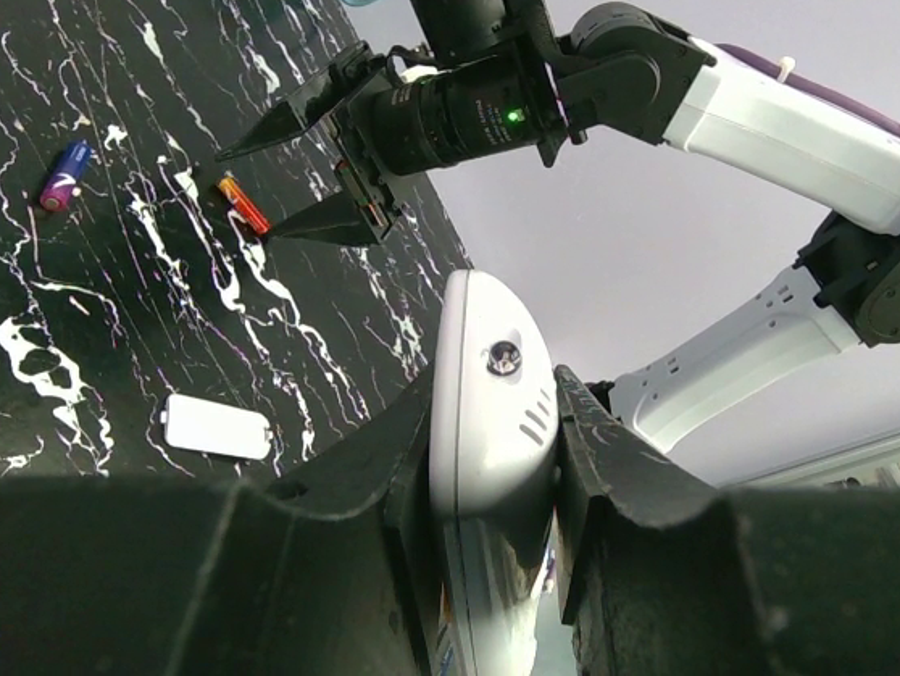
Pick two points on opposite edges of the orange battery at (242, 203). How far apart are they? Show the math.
Real span ≈ 4.5 cm
Opposite edges: (221, 179), (266, 232)
Span in pixels = √((266 - 221)² + (232 - 179)²) = 70 px
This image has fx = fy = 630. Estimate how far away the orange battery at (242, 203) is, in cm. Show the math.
Depth = focal length × real span / span in pixels = 630 × 4.5 / 70 = 40.5 cm
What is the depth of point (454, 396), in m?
0.090
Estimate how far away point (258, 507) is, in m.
0.040
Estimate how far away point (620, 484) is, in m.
0.078
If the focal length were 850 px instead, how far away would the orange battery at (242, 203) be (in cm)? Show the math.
Depth = focal length × real span / span in pixels = 850 × 4.5 / 70 = 54.6 cm
